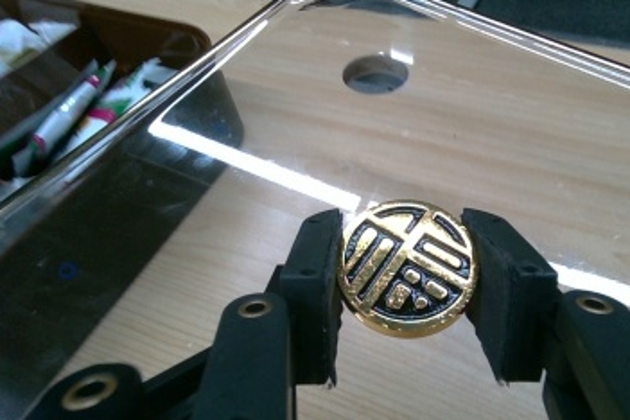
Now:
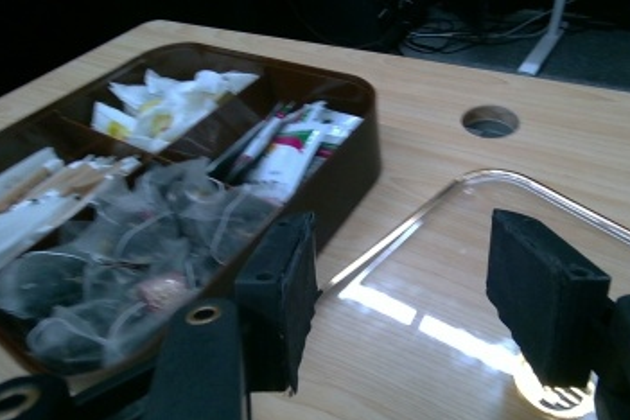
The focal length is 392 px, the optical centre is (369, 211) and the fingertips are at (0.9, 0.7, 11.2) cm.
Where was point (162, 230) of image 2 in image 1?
out of view
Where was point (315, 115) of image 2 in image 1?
[141, 78]
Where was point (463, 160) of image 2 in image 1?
[340, 123]
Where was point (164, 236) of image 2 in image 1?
out of view
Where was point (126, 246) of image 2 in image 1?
out of view
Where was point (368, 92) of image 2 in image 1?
[205, 44]
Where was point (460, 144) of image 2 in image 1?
[338, 104]
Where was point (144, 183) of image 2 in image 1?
out of view
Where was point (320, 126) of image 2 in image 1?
[141, 93]
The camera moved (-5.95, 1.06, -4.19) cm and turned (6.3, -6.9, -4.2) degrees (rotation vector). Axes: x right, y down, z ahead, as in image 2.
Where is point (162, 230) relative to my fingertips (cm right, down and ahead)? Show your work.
Match in image 1: out of view, so can't triangulate
Depth ≈ 22.1 cm
Right of the camera = (x − centre x) × depth ÷ focal length = (162 − 369) × 22.1 ÷ 392 = -11.7 cm
Down from the camera = (y − centre y) × depth ÷ focal length = (230 − 211) × 22.1 ÷ 392 = 1.1 cm
From the fingertips = (right, down, depth) − fingertips = (-11.7, 1.1, 22.1) − (0.9, 0.7, 11.2) = (-12.6, 0.4, 10.9) cm
Would closing now pinch that exact spot? no
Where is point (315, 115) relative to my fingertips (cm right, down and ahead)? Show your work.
Match in image 1: (141, 78)
Lens distortion: small
Corrected for the turn = (141, 78) rotated by (-6.3, 6.9, 4.2) degrees = (214, 117)
Shift in x = 214 − 315 = -101 px
Pixels from centre = 214 − 369 = -155 px
Depth = (focal length × move right − pixels from centre × move ahead) ÷ shift = (392 × (-5.95) − (-155) × (-4.19)) ÷ (-101) = (-2332.4 − 649.45) ÷ (-101) = -2981.85 ÷ (-101) = 29.5 cm
Right of the camera = (x − centre x) × depth ÷ focal length = (315 − 369) × 29.5 ÷ 392 = -4.1 cm
Down from the camera = (y − centre y) × depth ÷ focal length = (115 − 211) × 29.5 ÷ 392 = -7.2 cm
From the fingertips = (right, down, depth) − fingertips = (-4.1, -7.2, 29.5) − (0.9, 0.7, 11.2) = (-5.0, -7.9, 18.3) cm
Would closing now pinch that exact spot? no
